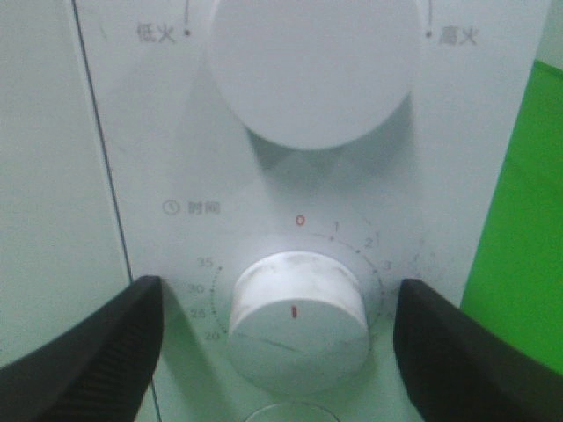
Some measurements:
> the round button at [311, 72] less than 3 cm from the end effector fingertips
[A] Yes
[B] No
B
